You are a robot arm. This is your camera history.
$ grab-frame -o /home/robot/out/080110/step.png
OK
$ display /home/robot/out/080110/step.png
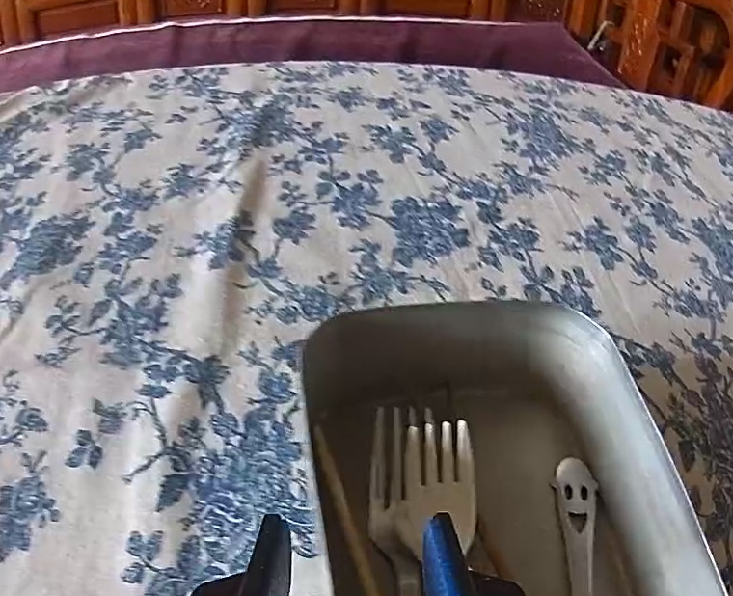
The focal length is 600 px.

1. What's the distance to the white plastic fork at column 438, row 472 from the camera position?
20.4 cm
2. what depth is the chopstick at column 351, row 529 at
20.4 cm
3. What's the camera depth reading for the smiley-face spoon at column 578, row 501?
21.8 cm
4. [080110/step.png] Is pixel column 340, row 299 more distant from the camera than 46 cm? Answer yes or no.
no
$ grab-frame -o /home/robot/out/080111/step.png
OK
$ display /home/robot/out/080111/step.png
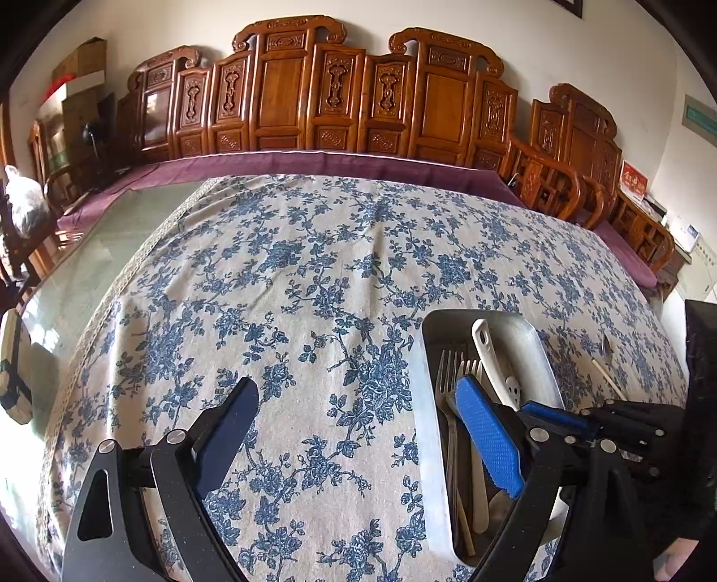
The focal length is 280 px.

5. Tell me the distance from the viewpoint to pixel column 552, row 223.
54.1 cm
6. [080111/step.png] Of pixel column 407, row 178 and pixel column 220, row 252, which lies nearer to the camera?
pixel column 220, row 252
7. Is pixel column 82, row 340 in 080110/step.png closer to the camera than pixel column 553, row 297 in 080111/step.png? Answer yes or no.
yes
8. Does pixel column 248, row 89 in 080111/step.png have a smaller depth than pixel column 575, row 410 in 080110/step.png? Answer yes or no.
no
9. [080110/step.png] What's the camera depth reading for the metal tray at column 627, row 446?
20.4 cm
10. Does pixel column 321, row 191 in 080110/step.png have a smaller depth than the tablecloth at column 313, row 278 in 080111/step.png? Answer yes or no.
no
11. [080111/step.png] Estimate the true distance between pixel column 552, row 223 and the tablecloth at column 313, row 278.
60.6 cm
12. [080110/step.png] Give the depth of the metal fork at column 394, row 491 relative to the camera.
20.8 cm
